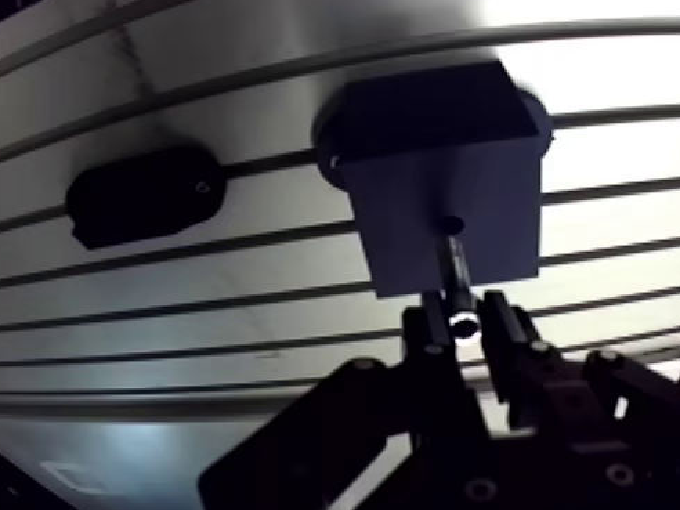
I want to know how far the spot at pixel (545, 347) is from the camera. [centimetres] Roughly is fine. Reply in plain English.
It's 13 cm away.
Which sits further from the lens, the spot at pixel (665, 181) or the block at (442, 161)? Reply in plain English.
The spot at pixel (665, 181), it's more distant.
Is the spot at pixel (243, 278) at a shallower depth than the spot at pixel (487, 98)? True or false?
false
So how far away from us is the spot at pixel (24, 212) in this picture (centimetres)? Roughly is fine. Reply in plain English.
That's 30 cm.
the depth at the spot at pixel (35, 456) (centimetres)? Roughly is fine. Reply in plain English.
It's roughly 56 cm from the lens.
Find the distance between the spot at pixel (420, 259) and the camera. [centimetres] Roughly is fine. Reply in plain English.
22 cm from the camera.
How far is the spot at pixel (487, 98) to the block at (442, 161) (centimetres)? Roughly is fine. Reply in plain English.
Close to 4 cm.
